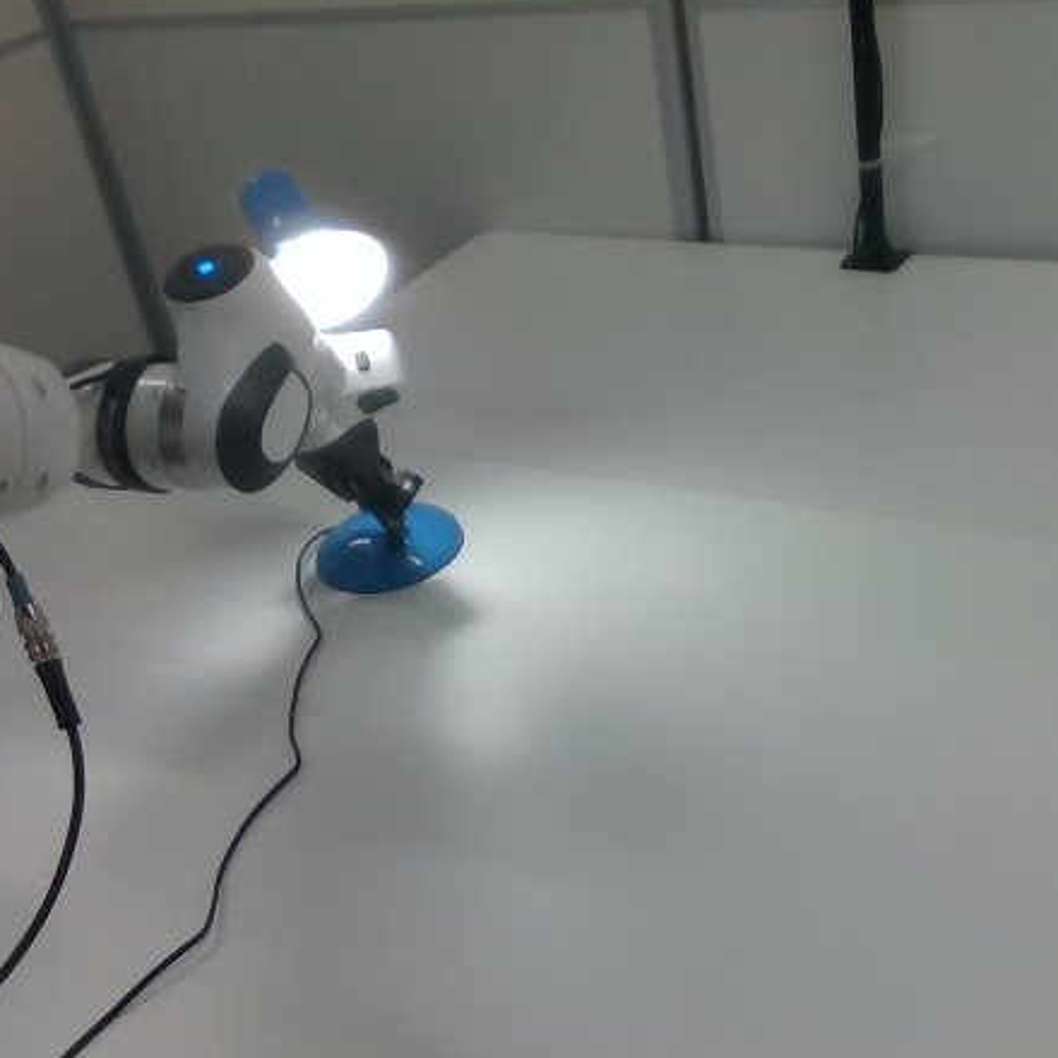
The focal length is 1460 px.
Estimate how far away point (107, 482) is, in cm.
109.4
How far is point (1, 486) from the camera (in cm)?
82.3
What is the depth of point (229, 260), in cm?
107.6
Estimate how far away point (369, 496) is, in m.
1.290
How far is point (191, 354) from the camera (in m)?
1.052
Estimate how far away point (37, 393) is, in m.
0.841
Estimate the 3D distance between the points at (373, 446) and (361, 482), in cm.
4.3
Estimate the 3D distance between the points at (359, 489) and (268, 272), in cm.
24.4
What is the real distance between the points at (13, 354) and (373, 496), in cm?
47.4
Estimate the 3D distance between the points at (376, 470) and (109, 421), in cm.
24.7
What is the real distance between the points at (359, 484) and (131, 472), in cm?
23.2
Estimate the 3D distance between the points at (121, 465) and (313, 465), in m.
0.181
